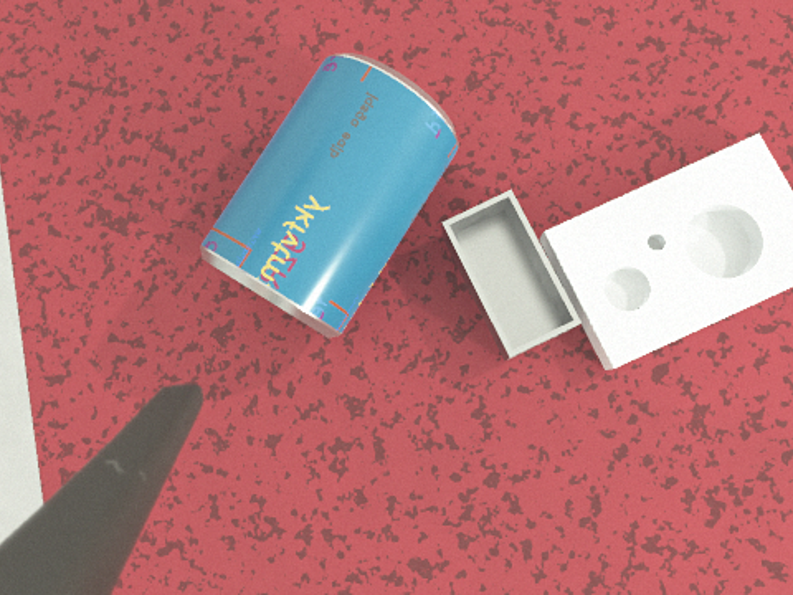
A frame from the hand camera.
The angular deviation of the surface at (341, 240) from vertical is 54 deg.
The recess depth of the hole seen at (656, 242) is 0.7 centimetres.
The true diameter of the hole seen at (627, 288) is 2.1 centimetres.
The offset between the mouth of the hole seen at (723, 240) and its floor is 1.3 centimetres.
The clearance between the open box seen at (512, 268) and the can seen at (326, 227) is 1.2 centimetres.
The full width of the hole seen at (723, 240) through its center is 3.6 centimetres.
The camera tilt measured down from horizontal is 80 deg.
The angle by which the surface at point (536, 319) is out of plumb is 90 deg.
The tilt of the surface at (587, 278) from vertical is 90 deg.
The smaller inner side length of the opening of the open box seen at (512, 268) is 3.1 centimetres.
